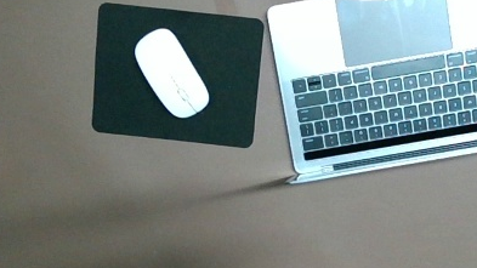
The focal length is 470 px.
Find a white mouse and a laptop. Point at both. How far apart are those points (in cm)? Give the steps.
White mouse: at (168, 69), depth ≈ 56.9 cm
Laptop: at (397, 75), depth ≈ 58.6 cm
Offset across the image ≈ 28.1 cm
Depth offset = 58.6 - 56.9 = 1.7 cm
Straight-line distance = √(offset across the image² + depth offset²) = √(28.1² + 1.7²) = 28.2 cm
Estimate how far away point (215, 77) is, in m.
0.591
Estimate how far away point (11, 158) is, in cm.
60.6
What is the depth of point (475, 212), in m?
0.614
